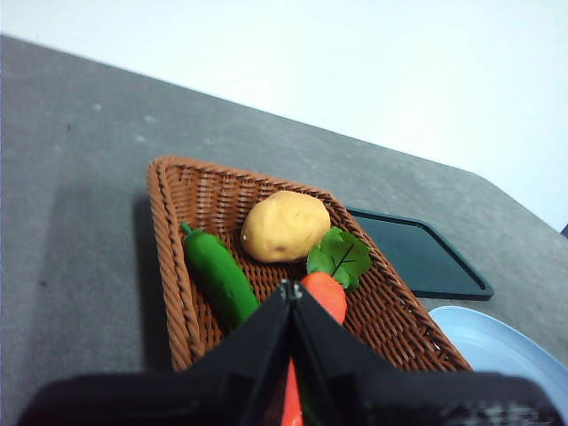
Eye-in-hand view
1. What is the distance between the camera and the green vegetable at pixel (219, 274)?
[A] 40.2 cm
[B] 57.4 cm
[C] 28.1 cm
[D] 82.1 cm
C
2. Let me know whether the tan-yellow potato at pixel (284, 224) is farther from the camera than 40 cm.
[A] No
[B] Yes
A
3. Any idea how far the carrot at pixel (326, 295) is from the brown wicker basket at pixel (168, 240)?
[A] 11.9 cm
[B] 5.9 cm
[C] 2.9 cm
A
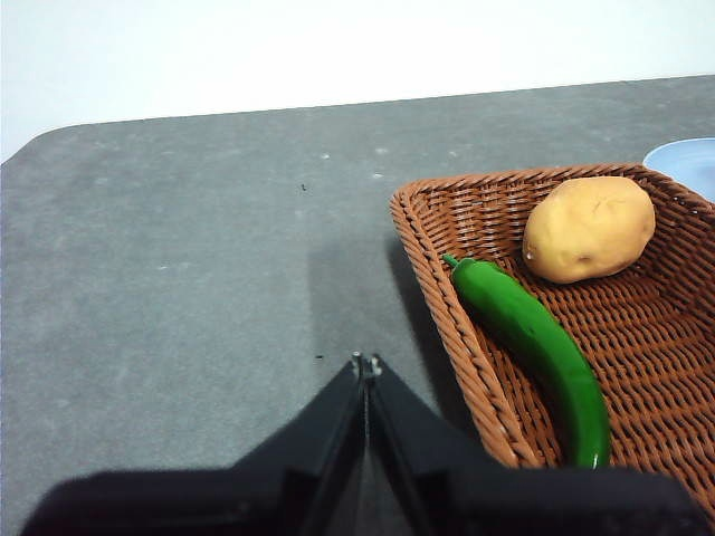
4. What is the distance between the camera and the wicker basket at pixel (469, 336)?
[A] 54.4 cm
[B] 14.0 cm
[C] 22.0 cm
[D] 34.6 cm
C
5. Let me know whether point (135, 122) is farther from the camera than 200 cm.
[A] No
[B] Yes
A
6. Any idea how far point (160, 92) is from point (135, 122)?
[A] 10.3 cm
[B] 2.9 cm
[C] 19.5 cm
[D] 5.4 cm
D
